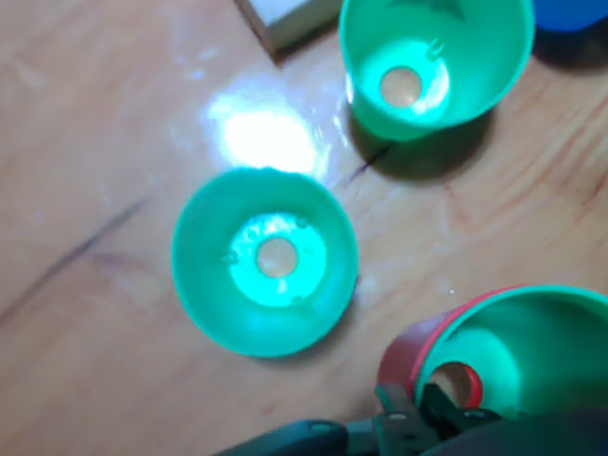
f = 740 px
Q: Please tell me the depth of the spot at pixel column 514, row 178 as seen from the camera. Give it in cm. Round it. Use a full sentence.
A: The spot at pixel column 514, row 178 appears at a camera distance of 39 cm.
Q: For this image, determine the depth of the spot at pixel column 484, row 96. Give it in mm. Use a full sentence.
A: Along the camera's viewing axis, the spot at pixel column 484, row 96 is 330 mm out.
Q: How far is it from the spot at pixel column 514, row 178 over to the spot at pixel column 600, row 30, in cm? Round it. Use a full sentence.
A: Taking depth into account, the spot at pixel column 514, row 178 and the spot at pixel column 600, row 30 are 9 cm apart.
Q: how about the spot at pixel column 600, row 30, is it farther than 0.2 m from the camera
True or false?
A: true
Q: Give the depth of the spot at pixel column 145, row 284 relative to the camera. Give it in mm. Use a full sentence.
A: Looking through the camera, the spot at pixel column 145, row 284 is about 388 mm away.
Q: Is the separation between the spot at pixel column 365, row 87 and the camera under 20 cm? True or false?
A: false
